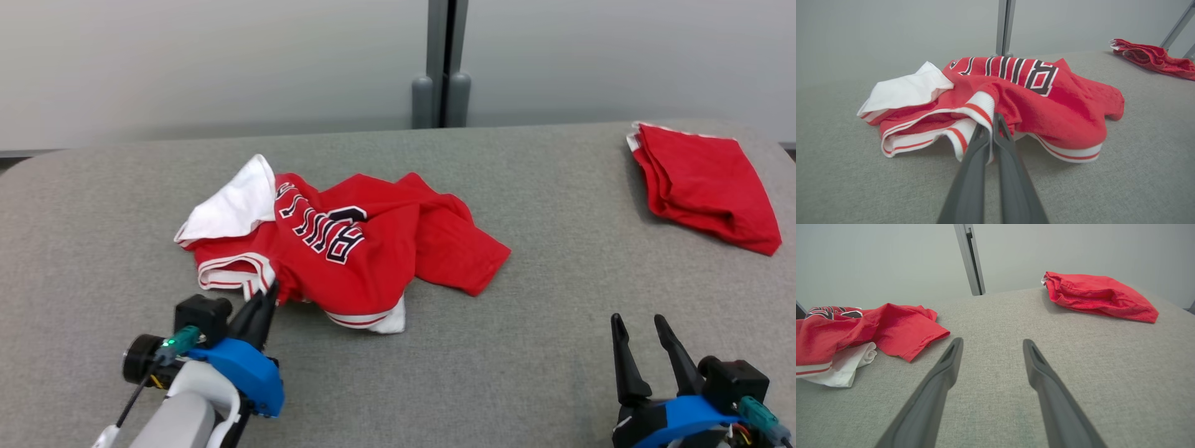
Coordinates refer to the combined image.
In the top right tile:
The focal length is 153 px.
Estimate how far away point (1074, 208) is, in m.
0.15
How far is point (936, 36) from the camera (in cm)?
53.5
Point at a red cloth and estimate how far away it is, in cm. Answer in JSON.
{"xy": [1154, 57], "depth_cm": 33.5}
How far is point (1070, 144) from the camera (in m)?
0.13
